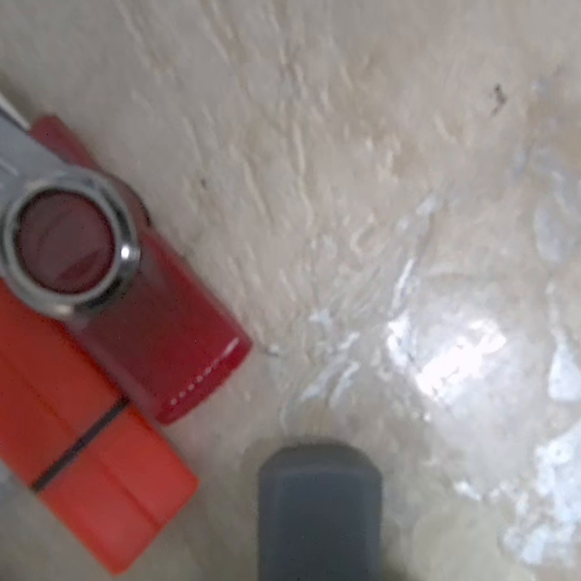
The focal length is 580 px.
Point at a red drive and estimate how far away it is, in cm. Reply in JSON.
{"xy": [9, 192], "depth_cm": 7.3}
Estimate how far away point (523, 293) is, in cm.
8.6
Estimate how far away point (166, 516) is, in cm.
7.9
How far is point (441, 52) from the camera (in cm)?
7.9
